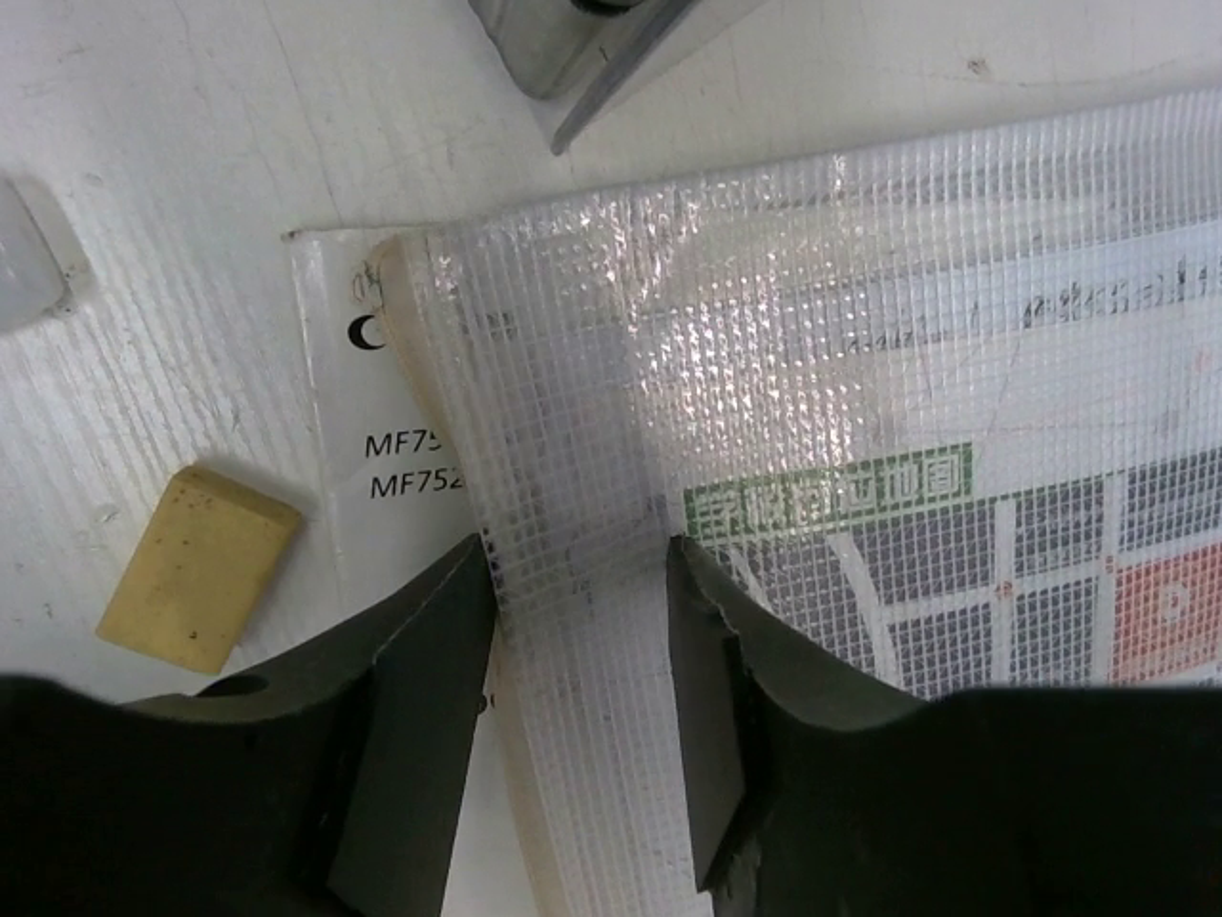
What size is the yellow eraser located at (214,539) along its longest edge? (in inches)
Roughly 1.3 in.
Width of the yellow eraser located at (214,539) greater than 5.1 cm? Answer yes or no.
No.
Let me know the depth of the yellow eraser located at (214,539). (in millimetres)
Roughly 130 mm.
